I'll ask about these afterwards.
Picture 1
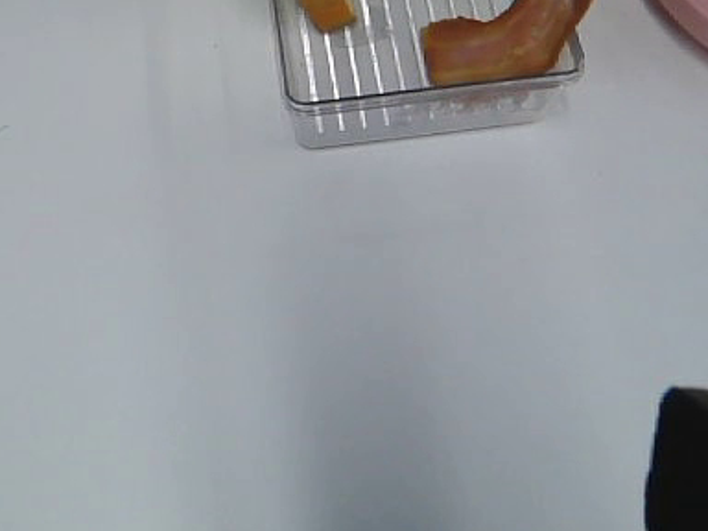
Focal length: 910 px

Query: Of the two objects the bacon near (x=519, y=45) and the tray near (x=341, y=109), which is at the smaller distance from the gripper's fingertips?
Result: The tray
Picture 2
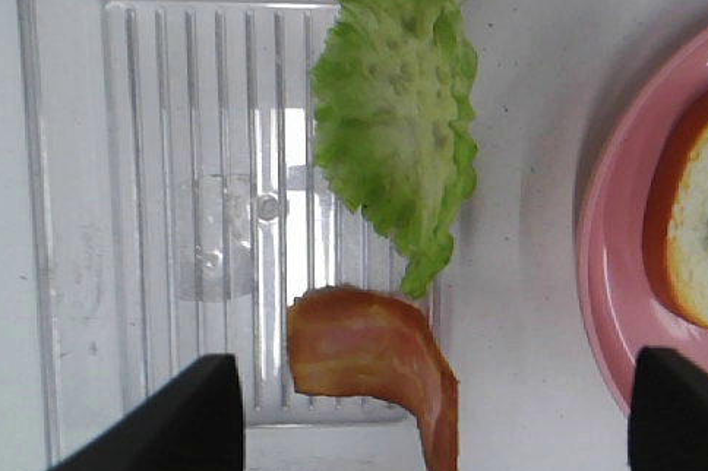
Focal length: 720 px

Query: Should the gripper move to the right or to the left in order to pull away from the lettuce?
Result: Right
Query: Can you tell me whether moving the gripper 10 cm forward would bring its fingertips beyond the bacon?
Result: No
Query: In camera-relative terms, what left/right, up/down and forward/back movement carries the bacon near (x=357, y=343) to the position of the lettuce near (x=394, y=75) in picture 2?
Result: Right by 1.7 cm, up by 10.1 cm, back by 4.1 cm
